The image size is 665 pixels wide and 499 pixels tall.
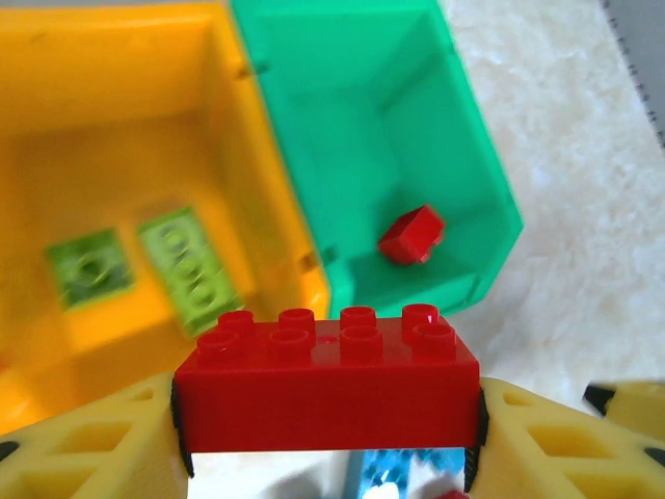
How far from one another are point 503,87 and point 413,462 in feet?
1.000

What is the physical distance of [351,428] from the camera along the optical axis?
0.281 ft

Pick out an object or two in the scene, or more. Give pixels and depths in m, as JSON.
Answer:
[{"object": "green bin", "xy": [488, 187], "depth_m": 0.226}, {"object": "red lego", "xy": [327, 400], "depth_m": 0.085}, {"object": "orange bin", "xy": [125, 114], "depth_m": 0.223}]

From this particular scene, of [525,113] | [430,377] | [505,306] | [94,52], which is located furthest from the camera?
[525,113]

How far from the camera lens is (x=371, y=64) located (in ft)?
0.853

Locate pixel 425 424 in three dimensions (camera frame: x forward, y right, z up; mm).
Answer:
(85, 21, -36)

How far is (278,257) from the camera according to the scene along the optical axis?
0.188 metres

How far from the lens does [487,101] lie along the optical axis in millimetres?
338

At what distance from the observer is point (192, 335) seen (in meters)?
0.213

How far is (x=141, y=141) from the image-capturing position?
0.229 meters

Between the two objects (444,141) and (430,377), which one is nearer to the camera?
(430,377)

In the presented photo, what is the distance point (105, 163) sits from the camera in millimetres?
220

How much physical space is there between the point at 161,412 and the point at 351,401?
3.7 cm

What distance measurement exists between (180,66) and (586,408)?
372mm

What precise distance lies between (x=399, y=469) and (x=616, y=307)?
10.00 inches

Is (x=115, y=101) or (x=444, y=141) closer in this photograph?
(x=115, y=101)

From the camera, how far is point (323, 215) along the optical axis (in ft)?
0.583

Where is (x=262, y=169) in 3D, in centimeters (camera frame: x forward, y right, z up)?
(17.9, -2.8, 3.6)
